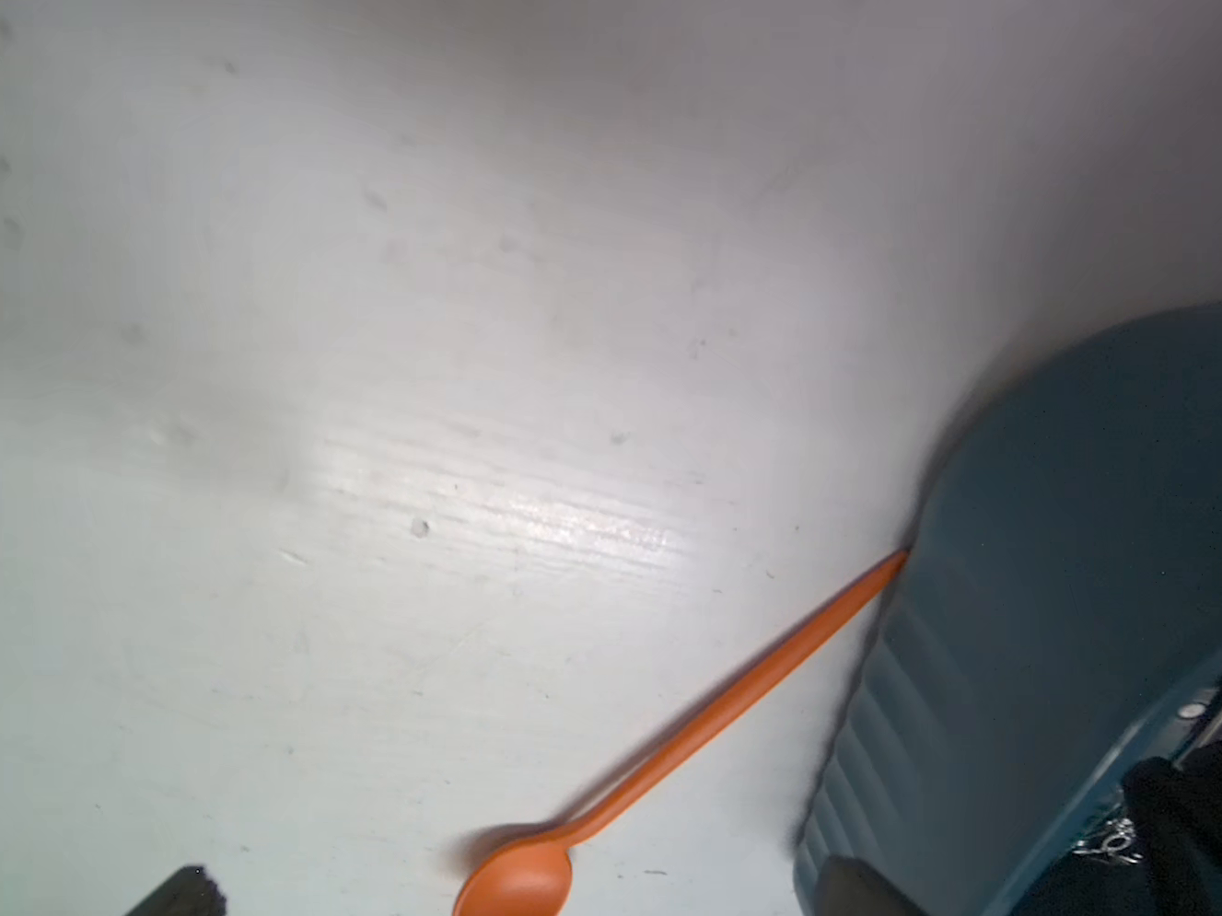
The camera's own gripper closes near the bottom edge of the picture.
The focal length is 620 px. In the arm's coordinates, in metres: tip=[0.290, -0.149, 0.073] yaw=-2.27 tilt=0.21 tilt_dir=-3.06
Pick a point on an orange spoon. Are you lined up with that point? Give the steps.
Orange spoon: pixel (512, 897)
Spot straight below the gripper: (487, 604)
Gap right in the picture ≈ 0.004 m
Gap up in the picture ≈ -0.121 m
Picture right, in the arm's axes = (cos(yaw), sin(yaw)) = (cos(-2.27), sin(-2.27)) = (-0.644, -0.765)
Picture up, in the arm's axes = (-sin(yaw), cos(yaw)) = (0.765, -0.644)
Move = gap right × picture right + gap up × picture up = 0.004 × (-0.644, -0.765) + (-0.121) × (0.765, -0.644) = (-0.095, 0.075) m
Target = tip + move = (0.290, -0.149) + (-0.095, 0.075) = (0.195, -0.074) m
Distance to move = √((-0.095)² + 0.075²) = 0.121 m
Lined up (within 0.02 m)? 0.121 ≥ 0.02, so no
